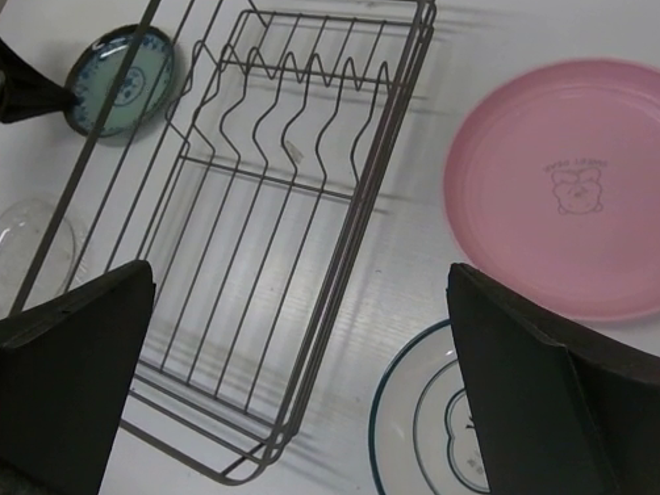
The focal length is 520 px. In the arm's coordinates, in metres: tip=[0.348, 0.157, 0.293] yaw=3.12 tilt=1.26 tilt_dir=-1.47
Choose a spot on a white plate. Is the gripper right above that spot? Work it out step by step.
White plate: pixel (427, 468)
Where the gripper would land: (446, 354)
Offset right in the picture ≈ -0.019 m
Offset up in the picture ≈ -0.078 m
Picture right, in the arm's axes = (cos(yaw), sin(yaw)) = (cos(3.12), sin(3.12)) = (-1.000, 0.022)
Picture up, in the arm's axes = (-sin(yaw), cos(yaw)) = (-0.022, -1.000)
Move = offset right × picture right + offset up × picture up = -0.019 × (-1.000, 0.022) + (-0.078) × (-0.022, -1.000) = (0.021, 0.078) m
New position = tip + move = (0.348, 0.157) + (0.021, 0.078) = (0.369, 0.235) m
Distance to move = √(0.021² + 0.078²) = 0.081 m
Lined up (within 0.02 m)? 0.081 ≥ 0.02, so no
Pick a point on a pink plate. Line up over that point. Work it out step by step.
Pink plate: pixel (585, 175)
Where the gripper would land: (446, 354)
Offset right in the picture ≈ 0.115 m
Offset up in the picture ≈ 0.126 m
Picture right, in the arm's axes = (cos(yaw), sin(yaw)) = (cos(3.12), sin(3.12)) = (-1.000, 0.022)
Picture up, in the arm's axes = (-sin(yaw), cos(yaw)) = (-0.022, -1.000)
Move = offset right × picture right + offset up × picture up = 0.115 × (-1.000, 0.022) + 0.126 × (-0.022, -1.000) = (-0.118, -0.123) m
New position = tip + move = (0.348, 0.157) + (-0.118, -0.123) = (0.230, 0.034) m
Distance to move = √((-0.118)² + (-0.123)²) = 0.170 m
Lined up before the move (within 0.02 m)? 0.170 ≥ 0.02, so no
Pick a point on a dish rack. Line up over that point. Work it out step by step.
Dish rack: pixel (301, 24)
Where the gripper would land: (446, 354)
Offset right in the picture ≈ -0.118 m
Offset up in the picture ≈ 0.334 m
Picture right, in the arm's axes = (cos(yaw), sin(yaw)) = (cos(3.12), sin(3.12)) = (-1.000, 0.022)
Picture up, in the arm's axes = (-sin(yaw), cos(yaw)) = (-0.022, -1.000)
Move = offset right × picture right + offset up × picture up = -0.118 × (-1.000, 0.022) + 0.334 × (-0.022, -1.000) = (0.111, -0.337) m
New position = tip + move = (0.348, 0.157) + (0.111, -0.337) = (0.459, -0.180) m
Distance to move = √(0.111² + (-0.337)²) = 0.355 m
Lined up before the move (within 0.02 m)? 0.355 ≥ 0.02, so no
